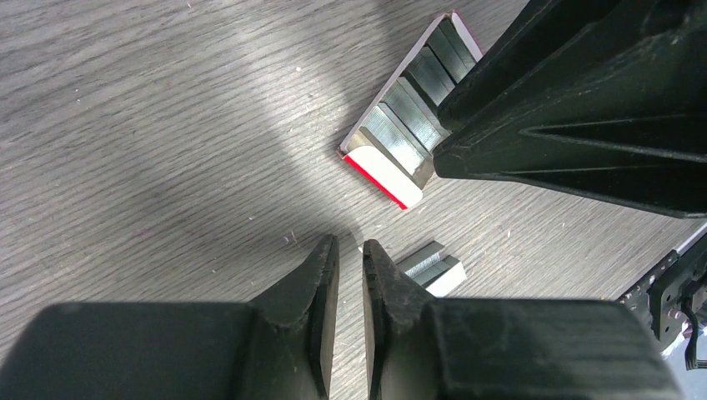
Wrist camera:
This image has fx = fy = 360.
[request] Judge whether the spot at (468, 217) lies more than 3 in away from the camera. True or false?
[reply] true
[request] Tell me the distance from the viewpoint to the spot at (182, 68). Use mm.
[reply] The spot at (182, 68) sits about 110 mm away.
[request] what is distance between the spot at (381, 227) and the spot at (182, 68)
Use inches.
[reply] Around 3.9 in.
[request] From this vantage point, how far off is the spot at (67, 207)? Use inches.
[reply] 4.2 in from the camera.
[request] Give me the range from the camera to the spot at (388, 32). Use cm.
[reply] Close to 13.8 cm.
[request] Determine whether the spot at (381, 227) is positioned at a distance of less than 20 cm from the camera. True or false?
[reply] true
